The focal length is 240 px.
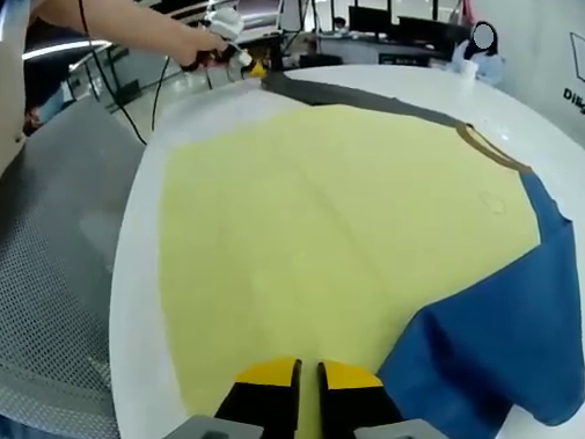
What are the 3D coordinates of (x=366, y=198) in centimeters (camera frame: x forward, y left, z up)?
(20.0, -6.2, 1.8)

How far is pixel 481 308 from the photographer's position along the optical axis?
0.099 metres

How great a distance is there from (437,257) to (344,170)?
12.0 cm

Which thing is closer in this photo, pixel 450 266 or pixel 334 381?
pixel 334 381

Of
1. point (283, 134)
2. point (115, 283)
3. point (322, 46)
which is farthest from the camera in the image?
point (322, 46)

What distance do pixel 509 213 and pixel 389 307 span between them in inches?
6.41

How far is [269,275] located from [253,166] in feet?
0.450

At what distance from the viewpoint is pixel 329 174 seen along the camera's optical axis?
9.04 inches

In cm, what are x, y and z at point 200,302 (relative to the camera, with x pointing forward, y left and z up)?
(14.9, 6.1, -5.4)

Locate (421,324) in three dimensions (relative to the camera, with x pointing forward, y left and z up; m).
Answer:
(0.105, -0.066, -0.053)

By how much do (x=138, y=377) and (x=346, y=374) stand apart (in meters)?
0.132

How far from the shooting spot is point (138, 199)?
0.827ft

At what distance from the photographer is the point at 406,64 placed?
1.801m

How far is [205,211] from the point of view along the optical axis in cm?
21.3

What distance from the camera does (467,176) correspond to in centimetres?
20.7

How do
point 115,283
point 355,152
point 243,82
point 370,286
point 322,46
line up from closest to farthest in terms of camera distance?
1. point 370,286
2. point 115,283
3. point 355,152
4. point 243,82
5. point 322,46

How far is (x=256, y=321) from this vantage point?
0.136 m

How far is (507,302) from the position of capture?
97 mm

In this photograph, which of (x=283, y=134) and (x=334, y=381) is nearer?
(x=334, y=381)

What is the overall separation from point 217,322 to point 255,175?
150 millimetres

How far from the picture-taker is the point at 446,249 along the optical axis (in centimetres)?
15.5

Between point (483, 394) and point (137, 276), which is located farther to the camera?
point (137, 276)

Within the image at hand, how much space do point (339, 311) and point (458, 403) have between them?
0.298 feet
